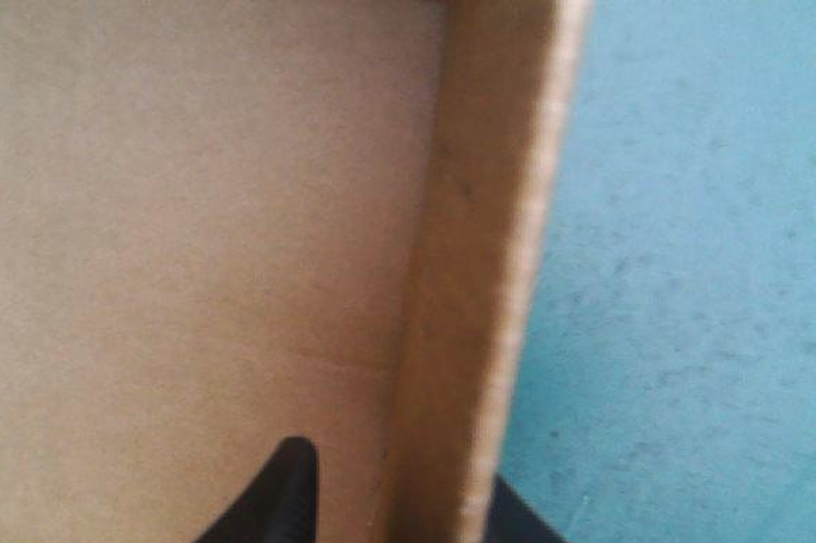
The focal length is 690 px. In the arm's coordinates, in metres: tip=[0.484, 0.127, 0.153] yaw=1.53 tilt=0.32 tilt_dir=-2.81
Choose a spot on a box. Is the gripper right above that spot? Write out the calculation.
Box: at (220, 228)
Going straight down, the gripper lands at: (397, 409)
Error right in the image ≈ -0.049 m
Error up in the image ≈ 0.047 m
Image right, in the arm's axes = (cos(yaw), sin(yaw)) = (cos(1.53), sin(1.53)) = (0.041, 0.999)
Image up, in the arm's axes = (-sin(yaw), cos(yaw)) = (-0.999, 0.041)
Move = error right × image right + error up × image up = -0.049 × (0.041, 0.999) + 0.047 × (-0.999, 0.041) = (-0.049, -0.047) m
Goal = tip + move = (0.484, 0.127) + (-0.049, -0.047) = (0.435, 0.080) m
Length of the move = √((-0.049)² + (-0.047)²) = 0.068 m
Lined up (within 0.02 m)? 0.068 ≥ 0.02, so no
